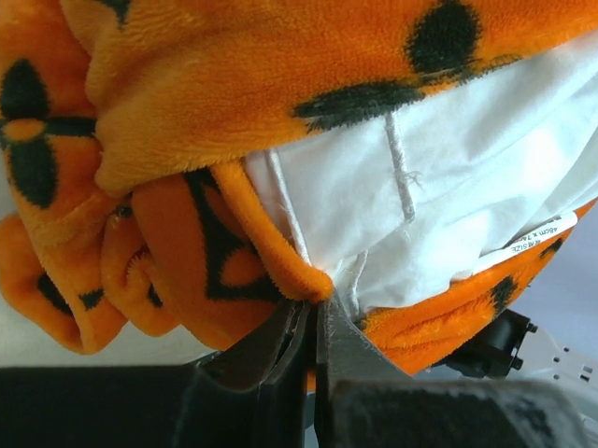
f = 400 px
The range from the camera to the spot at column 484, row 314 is 15.7 cm.
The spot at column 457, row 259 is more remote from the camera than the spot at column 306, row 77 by 3.0 cm.
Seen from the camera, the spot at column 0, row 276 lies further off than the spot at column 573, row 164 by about 5.4 cm.
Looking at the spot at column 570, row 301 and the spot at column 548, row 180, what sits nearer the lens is the spot at column 548, row 180.
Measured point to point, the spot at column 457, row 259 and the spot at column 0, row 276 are 19.9 cm apart.
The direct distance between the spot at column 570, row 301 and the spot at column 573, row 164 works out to 65.4 cm.
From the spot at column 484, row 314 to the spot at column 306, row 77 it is 11.9 cm.
